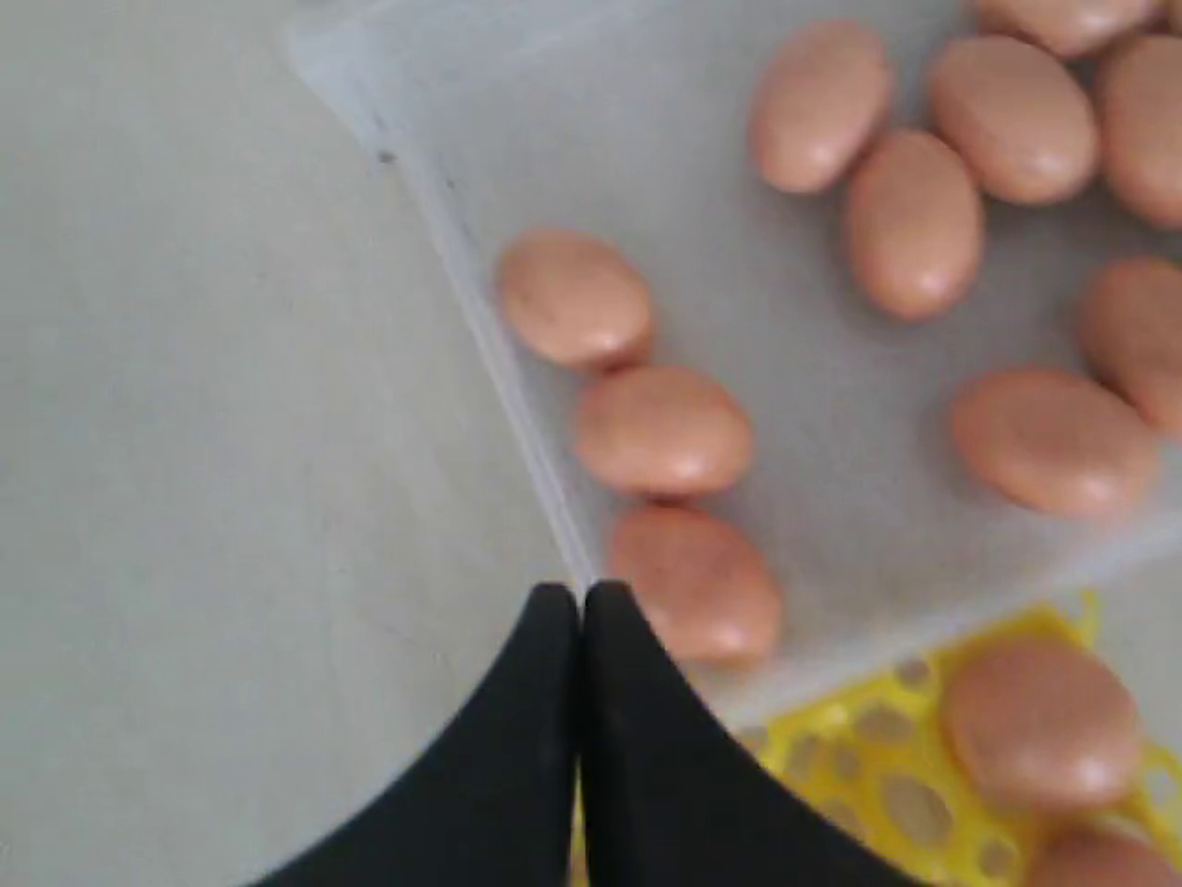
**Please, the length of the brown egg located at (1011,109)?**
Approximately 62mm.

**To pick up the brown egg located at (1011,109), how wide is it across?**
Approximately 39mm.

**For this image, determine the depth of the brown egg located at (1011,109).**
Approximately 282mm.

